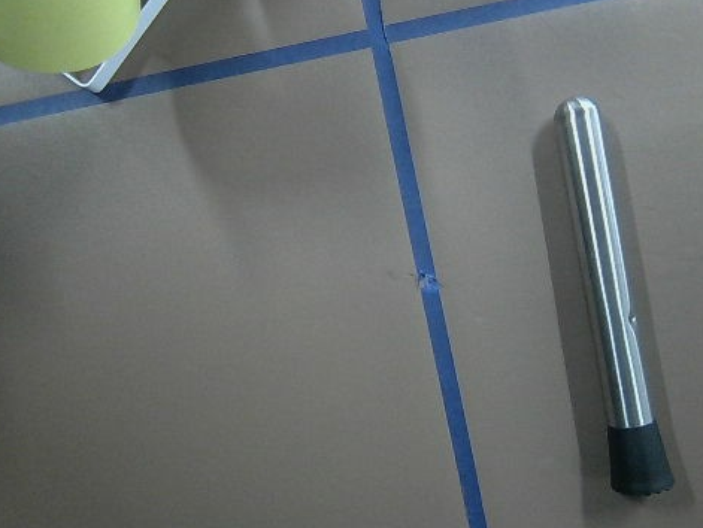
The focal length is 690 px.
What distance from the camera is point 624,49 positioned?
368mm

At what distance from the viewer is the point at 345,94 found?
376 mm

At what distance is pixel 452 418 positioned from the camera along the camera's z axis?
0.376m

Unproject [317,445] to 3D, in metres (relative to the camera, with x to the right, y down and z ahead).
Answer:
(-0.019, 0.099, 0.379)

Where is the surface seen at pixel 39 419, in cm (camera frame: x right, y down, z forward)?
(-17.0, 8.6, 38.7)

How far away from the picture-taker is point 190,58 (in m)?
0.380

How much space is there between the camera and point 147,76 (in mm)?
382

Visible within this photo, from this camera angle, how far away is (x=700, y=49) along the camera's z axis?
0.366 meters

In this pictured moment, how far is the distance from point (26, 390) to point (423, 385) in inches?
8.54

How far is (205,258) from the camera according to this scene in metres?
0.381

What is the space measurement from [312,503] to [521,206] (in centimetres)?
19.8

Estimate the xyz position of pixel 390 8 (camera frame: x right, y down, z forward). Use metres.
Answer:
(0.021, -0.137, 0.374)

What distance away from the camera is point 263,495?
381 millimetres

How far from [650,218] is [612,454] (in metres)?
0.128

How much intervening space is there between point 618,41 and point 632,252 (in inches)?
4.48

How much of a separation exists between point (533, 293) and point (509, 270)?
1.8 centimetres

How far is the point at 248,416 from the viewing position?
38.1 cm

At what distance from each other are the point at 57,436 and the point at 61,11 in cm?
22.9
